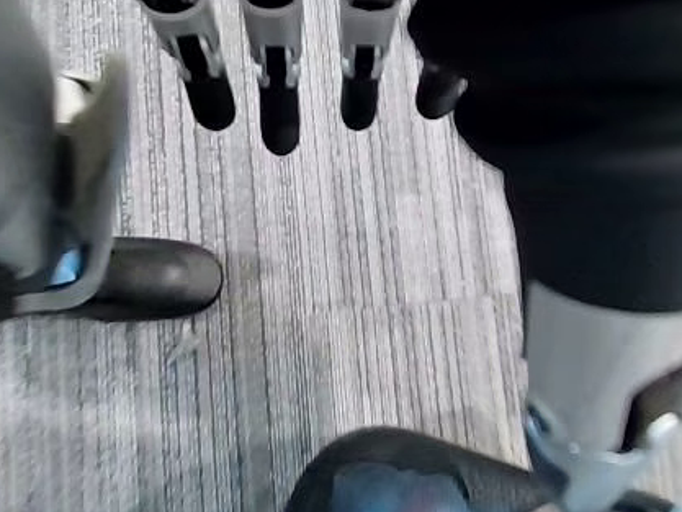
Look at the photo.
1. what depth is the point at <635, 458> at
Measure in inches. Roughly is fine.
3 in
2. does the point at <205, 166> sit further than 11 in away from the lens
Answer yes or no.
Yes
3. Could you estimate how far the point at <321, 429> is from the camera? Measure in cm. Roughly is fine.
41 cm
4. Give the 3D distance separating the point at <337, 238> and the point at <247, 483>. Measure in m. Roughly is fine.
0.21 m
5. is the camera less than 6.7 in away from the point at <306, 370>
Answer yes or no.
No
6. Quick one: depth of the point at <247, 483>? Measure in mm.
393 mm
